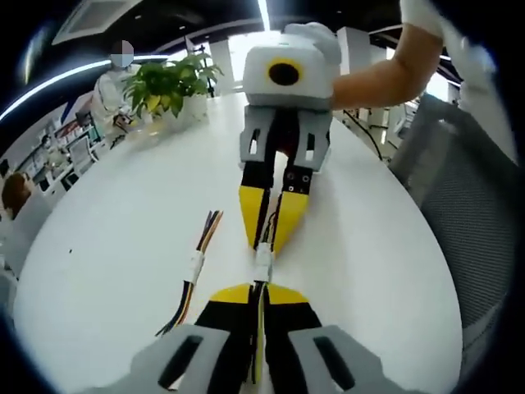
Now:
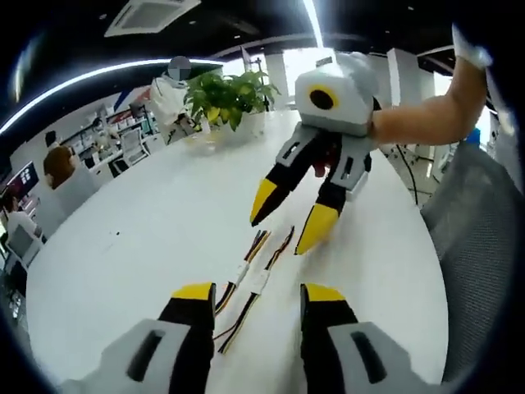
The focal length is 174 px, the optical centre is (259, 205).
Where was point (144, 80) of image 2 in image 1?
[89, 85]
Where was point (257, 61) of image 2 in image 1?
[201, 48]
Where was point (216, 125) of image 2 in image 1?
[158, 114]
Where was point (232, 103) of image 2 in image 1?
[173, 89]
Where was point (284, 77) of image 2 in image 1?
[229, 63]
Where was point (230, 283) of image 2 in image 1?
[186, 282]
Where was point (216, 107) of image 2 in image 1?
[157, 95]
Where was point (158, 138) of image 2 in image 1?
[105, 143]
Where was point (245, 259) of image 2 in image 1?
[198, 249]
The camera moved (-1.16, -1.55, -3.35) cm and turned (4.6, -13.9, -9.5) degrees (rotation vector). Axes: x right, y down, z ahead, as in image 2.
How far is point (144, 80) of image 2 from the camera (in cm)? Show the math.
In image 1: (89, 85)
Lens distortion: too large to triangulate
Depth ≈ 340.2 cm
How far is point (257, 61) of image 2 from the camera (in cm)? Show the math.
In image 1: (201, 48)
Lens distortion: too large to triangulate
Depth ≈ 161.0 cm
